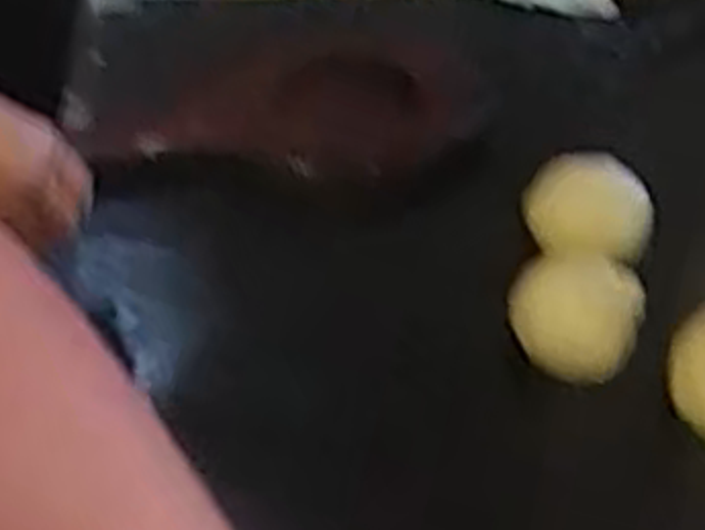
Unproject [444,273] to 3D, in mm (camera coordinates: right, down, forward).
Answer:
(63, 6, 932)

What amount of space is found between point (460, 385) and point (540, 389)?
55 millimetres

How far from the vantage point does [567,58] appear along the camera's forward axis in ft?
3.247

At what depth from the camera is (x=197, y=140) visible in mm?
914

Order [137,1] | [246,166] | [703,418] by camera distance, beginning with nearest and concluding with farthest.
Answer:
[703,418] < [246,166] < [137,1]

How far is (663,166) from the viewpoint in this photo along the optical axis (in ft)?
3.058

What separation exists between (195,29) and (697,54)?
375mm

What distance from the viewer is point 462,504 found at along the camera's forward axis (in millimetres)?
930

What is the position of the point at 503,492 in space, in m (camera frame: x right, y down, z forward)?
(0.104, 0.155, 0.929)

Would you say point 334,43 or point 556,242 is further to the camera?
point 334,43

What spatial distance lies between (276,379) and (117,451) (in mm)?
553

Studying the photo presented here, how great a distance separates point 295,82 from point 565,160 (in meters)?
0.200

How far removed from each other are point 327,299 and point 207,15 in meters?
0.257

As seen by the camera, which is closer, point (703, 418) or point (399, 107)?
point (703, 418)

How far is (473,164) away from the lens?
93.8cm

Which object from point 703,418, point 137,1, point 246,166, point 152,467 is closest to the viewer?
point 152,467

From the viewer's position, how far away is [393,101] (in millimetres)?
942

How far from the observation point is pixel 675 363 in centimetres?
77.3

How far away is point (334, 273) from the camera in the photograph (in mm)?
933

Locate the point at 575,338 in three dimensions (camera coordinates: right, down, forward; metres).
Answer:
(0.132, 0.043, 0.798)

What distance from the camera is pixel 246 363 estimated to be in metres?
0.922

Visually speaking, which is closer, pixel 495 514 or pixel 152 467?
pixel 152 467

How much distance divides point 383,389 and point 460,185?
0.150 m
